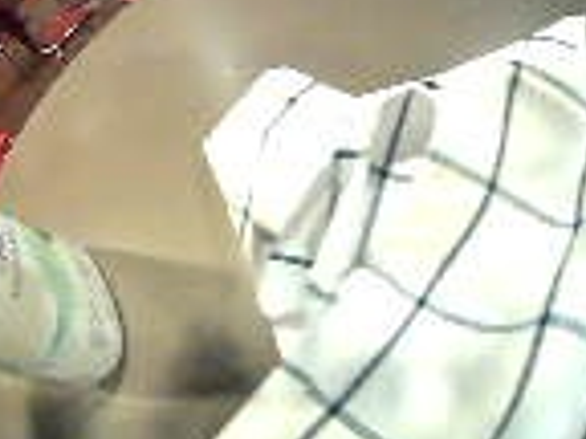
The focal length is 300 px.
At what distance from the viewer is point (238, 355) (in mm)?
143

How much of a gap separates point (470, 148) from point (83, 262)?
7.93 inches

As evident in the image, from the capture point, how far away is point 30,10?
2495mm

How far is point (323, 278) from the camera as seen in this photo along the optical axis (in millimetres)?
125

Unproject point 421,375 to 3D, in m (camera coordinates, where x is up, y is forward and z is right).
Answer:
(-0.054, 0.102, 0.047)

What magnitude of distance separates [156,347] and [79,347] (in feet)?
0.136

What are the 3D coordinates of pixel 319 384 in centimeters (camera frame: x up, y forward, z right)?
(-6.1, 11.1, 1.3)

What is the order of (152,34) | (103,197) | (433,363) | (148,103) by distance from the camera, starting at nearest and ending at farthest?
(433,363)
(103,197)
(148,103)
(152,34)

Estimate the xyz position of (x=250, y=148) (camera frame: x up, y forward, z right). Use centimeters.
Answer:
(3.3, 14.0, -1.9)

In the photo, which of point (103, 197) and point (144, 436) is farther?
point (103, 197)

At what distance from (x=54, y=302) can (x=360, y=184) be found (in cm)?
14.1

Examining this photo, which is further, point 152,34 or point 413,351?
point 152,34

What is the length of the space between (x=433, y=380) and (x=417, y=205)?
63 millimetres

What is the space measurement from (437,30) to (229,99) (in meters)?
0.166

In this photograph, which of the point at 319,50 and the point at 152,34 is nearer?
the point at 319,50

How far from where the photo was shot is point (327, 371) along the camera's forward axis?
0.371ft

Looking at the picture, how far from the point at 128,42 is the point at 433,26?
0.312 m

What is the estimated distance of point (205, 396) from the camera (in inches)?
5.34

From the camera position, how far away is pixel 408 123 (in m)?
0.126

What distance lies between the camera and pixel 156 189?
189 millimetres

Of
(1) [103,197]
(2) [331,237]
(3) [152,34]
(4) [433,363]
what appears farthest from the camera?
(3) [152,34]

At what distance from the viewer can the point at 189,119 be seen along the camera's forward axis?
0.686 ft

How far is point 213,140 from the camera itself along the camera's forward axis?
0.540 feet
